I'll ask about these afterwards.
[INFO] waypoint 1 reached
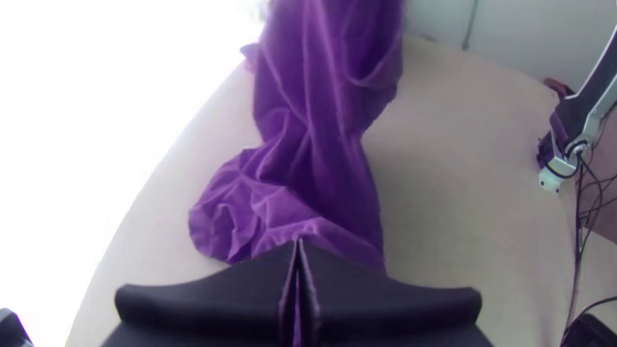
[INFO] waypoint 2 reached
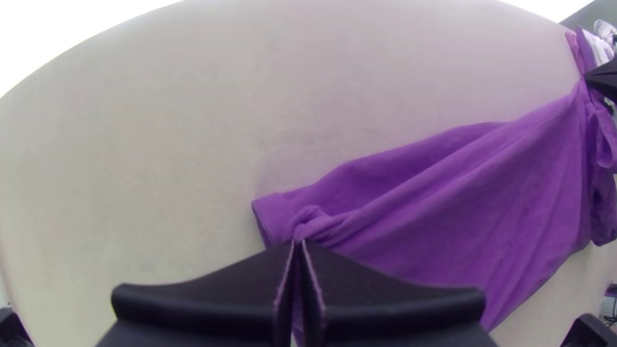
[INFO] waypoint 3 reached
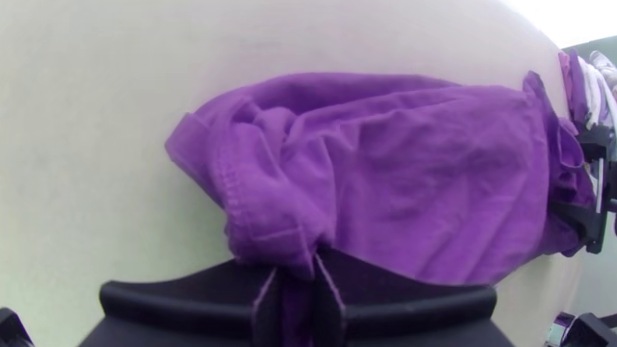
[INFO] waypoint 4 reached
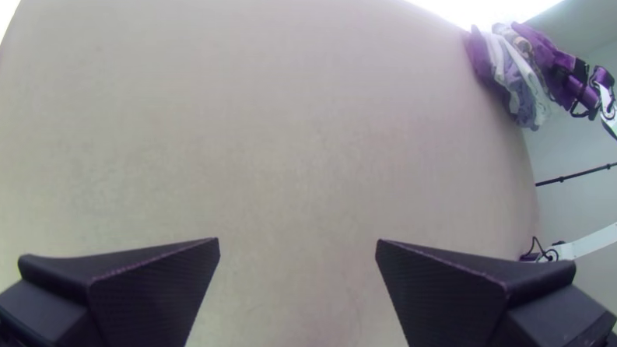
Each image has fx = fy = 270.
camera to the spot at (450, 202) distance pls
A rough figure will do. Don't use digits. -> Thirty-nine centimetres.
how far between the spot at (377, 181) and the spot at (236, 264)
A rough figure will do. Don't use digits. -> Nineteen centimetres.
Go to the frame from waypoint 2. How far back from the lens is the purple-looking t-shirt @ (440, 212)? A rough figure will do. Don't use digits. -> Sixteen centimetres.
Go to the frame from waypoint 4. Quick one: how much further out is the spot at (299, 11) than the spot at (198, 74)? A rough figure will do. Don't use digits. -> Eight centimetres.
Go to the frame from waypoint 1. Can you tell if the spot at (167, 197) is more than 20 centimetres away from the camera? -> Yep.
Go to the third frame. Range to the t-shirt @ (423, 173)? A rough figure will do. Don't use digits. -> Sixteen centimetres.
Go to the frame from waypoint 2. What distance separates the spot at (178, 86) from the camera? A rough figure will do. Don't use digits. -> Sixteen centimetres.
